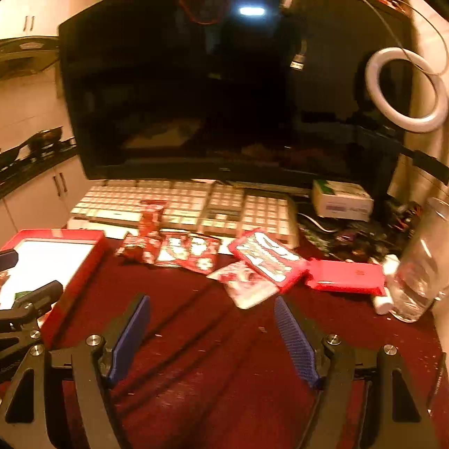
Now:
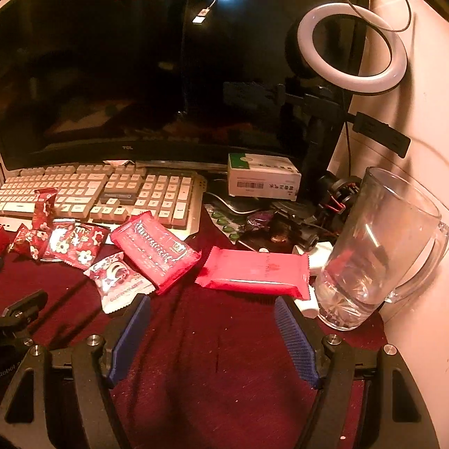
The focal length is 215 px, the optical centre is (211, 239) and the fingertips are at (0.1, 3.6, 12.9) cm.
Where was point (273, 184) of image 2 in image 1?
[352, 207]
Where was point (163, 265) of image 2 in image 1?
[283, 271]
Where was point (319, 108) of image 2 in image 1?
[386, 145]
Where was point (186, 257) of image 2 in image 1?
[299, 265]
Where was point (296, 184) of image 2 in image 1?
[369, 208]
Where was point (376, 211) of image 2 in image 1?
[430, 230]
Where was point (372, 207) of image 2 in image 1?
[428, 227]
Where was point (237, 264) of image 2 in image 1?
[334, 271]
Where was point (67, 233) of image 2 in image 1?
[183, 243]
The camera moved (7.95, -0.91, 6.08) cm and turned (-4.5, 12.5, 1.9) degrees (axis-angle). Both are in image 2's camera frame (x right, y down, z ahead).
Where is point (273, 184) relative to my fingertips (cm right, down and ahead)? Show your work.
Same point in image 1: (352, 207)
Lens distortion: too large to triangulate
Depth: about 28.0 cm
Right of the camera: about 8.5 cm
Down from the camera: about -7.6 cm
Offset = (right, down, depth) - fingertips = (8.5, -7.6, 28.0) - (0.1, 3.6, 12.9) = (8.4, -11.2, 15.1) cm
Is that point where the fingertips would close? no
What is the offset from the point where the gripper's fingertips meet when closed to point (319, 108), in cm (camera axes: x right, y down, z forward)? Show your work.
Same point in image 1: (386, 145)
Lens distortion: too large to triangulate
Depth: about 20.7 cm
Right of the camera: about 13.6 cm
Down from the camera: about -16.5 cm
Offset = (right, down, depth) - fingertips = (13.6, -16.5, 20.7) - (0.1, 3.6, 12.9) = (13.5, -20.1, 7.8) cm
Is that point where the fingertips would close? no
